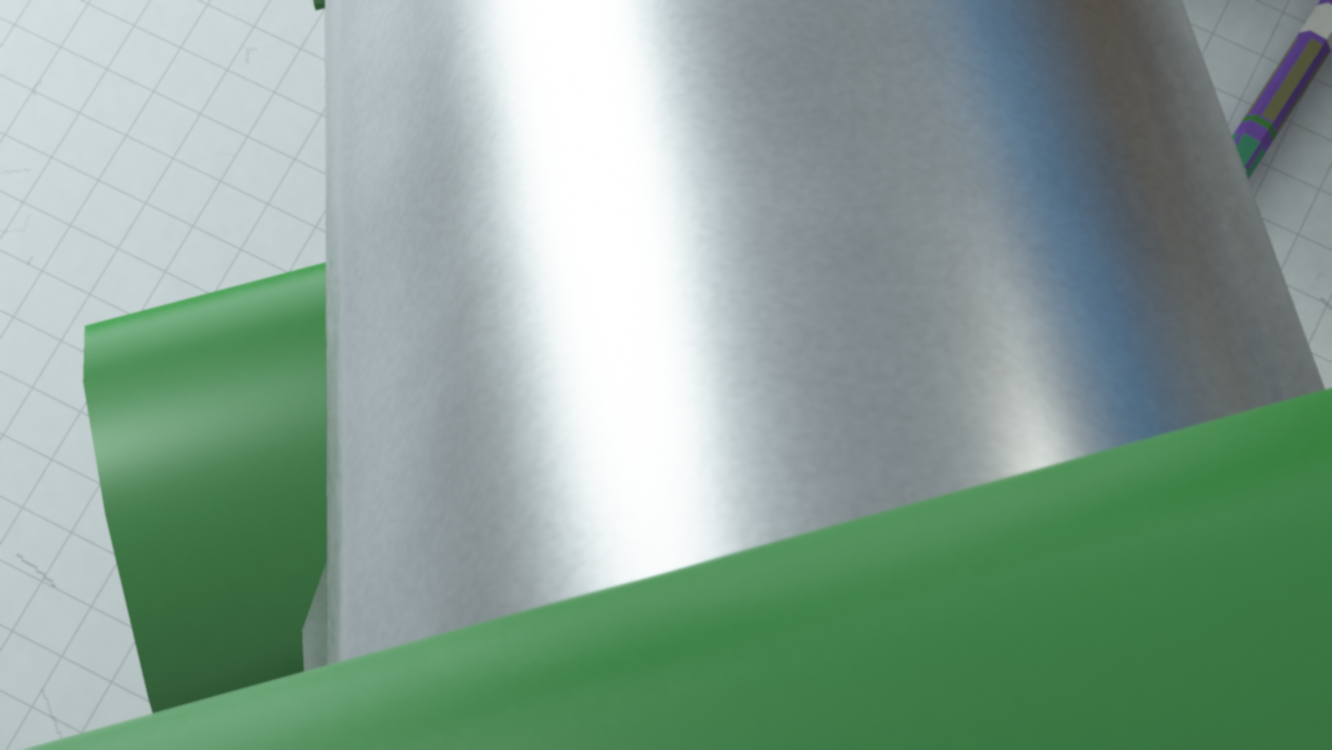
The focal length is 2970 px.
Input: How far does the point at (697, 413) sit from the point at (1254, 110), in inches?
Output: 18.2 inches
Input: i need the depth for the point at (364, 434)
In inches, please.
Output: 8.9 inches
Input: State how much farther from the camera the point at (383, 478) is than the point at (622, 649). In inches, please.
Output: 1.8 inches
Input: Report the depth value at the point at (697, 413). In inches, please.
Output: 7.8 inches
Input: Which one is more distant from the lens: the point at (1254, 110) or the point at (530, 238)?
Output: The point at (1254, 110)
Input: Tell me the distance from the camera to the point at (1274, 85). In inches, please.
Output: 25.2 inches
